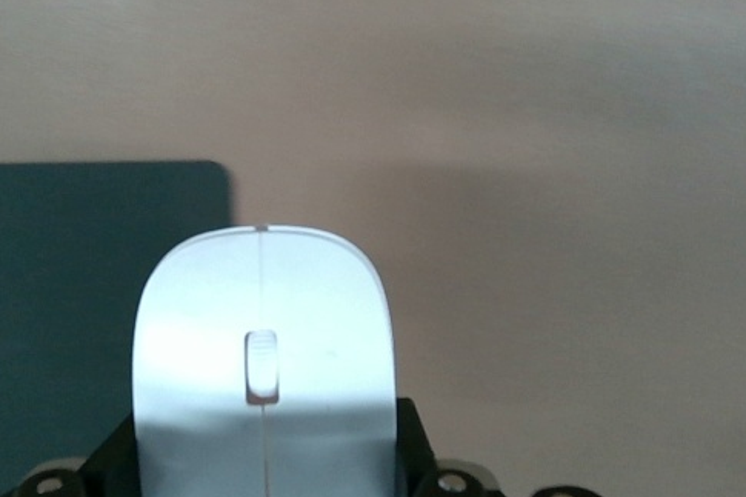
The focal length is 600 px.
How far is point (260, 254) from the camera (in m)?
0.12
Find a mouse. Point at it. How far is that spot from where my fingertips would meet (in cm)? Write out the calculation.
Where the fingertips would meet: pixel (275, 444), depth ~ 16.4 cm
Mouse: pixel (265, 382), depth ~ 12.5 cm
Forward = object depth - fingertip depth = 12.5 - 16.4 = -3.9 cm
Right of the fingertips ~ 0.0 cm
Down from the fingertips ~ -2.8 cm
Distance = sqrt(forward**2 + right**2 + down**2) = sqrt((-3.9)**2 + 0.0**2 + (-2.8)**2) = 4.8 cm
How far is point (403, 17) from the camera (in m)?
0.25
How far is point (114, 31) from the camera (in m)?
0.25
